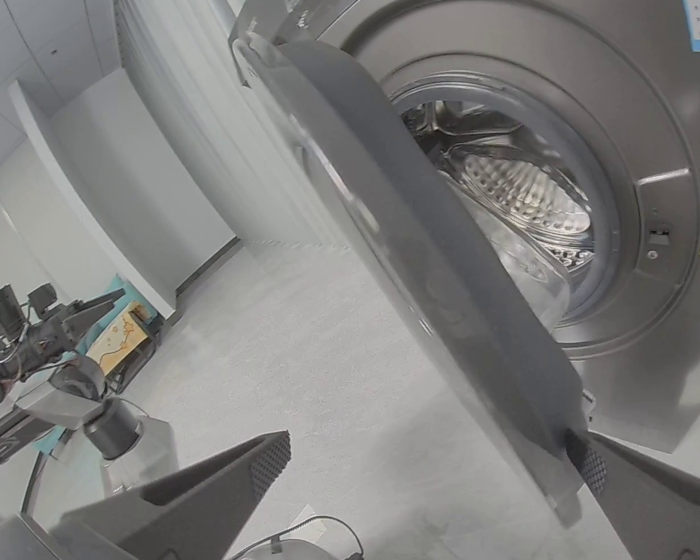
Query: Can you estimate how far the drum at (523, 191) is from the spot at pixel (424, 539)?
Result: Roughly 2.4 ft in a straight line.
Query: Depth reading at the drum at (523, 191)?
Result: Approximately 1.7 ft.
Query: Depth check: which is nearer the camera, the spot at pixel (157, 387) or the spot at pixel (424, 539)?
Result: The spot at pixel (424, 539), by the look of it.
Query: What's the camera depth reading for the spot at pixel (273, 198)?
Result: Around 6.5 ft.
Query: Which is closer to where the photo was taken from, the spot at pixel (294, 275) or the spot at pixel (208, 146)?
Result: Pretty sure it's the spot at pixel (294, 275).
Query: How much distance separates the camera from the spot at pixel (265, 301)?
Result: The depth is 6.0 ft.
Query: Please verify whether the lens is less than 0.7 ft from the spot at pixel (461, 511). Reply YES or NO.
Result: NO
